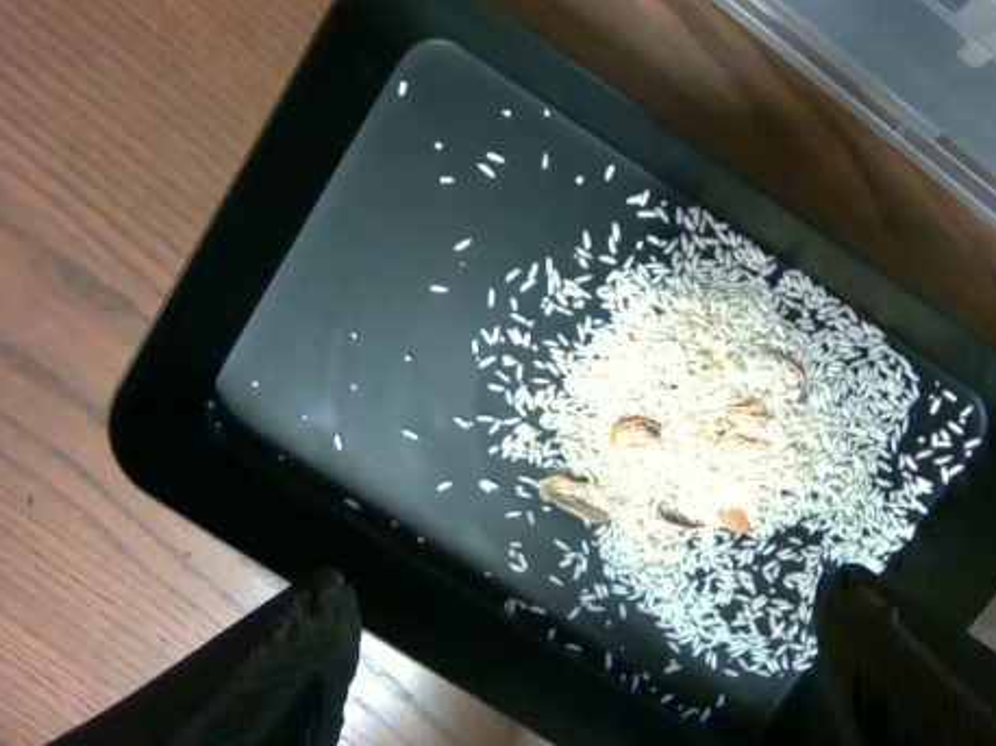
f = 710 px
- the black tray at (262, 494) side relative to gripper (left/right): left
- jaw tips to the black tray at (262, 494) forward along the gripper's axis: 13.9 cm
